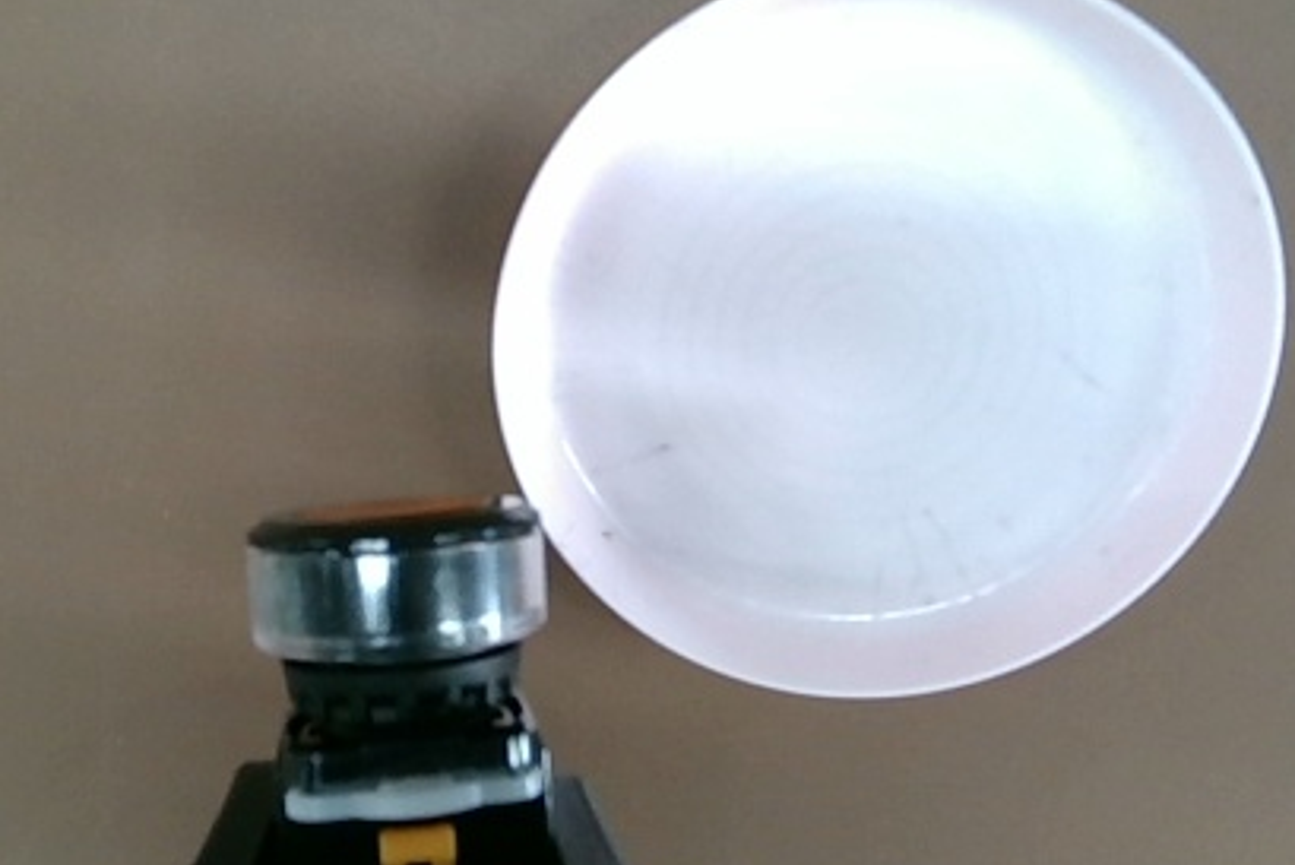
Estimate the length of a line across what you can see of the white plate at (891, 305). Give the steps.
Actual size ≈ 18.6 cm
Edge pixels: (495, 324), (1280, 324)
Size in the image = 1280 − 495 = 785 px
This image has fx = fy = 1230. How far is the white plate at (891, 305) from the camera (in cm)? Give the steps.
Depth = focal length × actual size ÷ size in the image = 1230 × 18.6 ÷ 785 = 29.1 cm
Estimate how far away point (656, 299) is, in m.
0.308
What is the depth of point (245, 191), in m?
0.313
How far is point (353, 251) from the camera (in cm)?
31.6
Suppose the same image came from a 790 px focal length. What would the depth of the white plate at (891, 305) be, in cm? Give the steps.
Depth = focal length × actual size ÷ size in the image = 790 × 18.6 ÷ 785 = 18.7 cm
